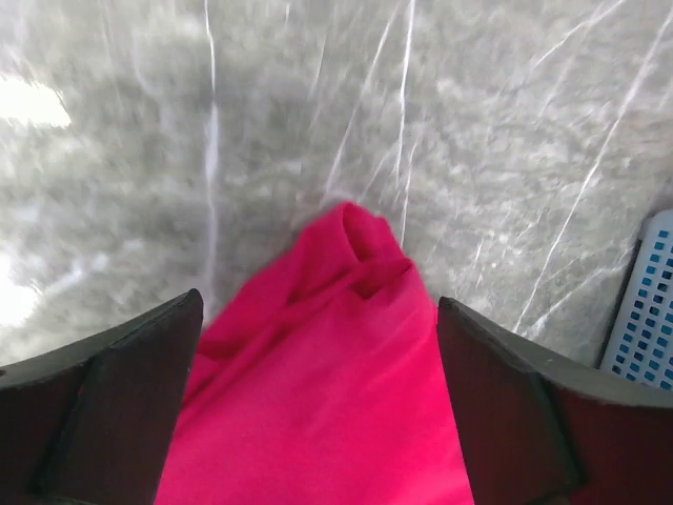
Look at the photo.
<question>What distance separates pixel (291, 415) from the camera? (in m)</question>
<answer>It's about 0.214m away.</answer>
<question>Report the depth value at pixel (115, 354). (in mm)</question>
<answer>It's about 92mm away.</answer>
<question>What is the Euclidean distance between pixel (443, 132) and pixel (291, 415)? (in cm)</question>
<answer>I get 17.5cm.</answer>
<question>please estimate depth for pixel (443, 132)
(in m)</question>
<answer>The depth is 0.231m.</answer>
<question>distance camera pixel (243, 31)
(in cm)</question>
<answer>Maybe 17.0cm.</answer>
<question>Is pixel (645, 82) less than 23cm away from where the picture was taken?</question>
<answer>No.</answer>
